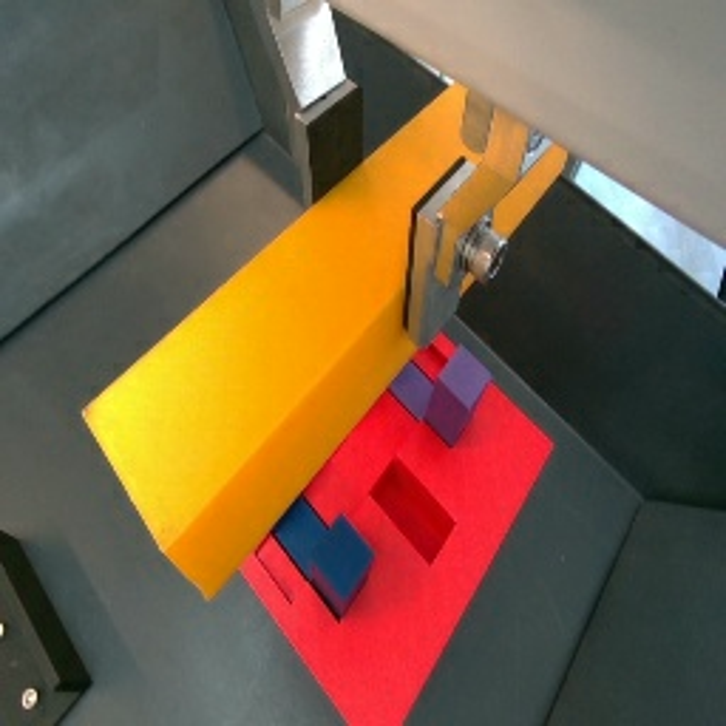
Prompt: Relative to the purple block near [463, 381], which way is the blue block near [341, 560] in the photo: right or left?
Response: left

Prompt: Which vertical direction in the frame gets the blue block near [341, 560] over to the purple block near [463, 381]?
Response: up

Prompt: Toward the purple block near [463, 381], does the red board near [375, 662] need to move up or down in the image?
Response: up

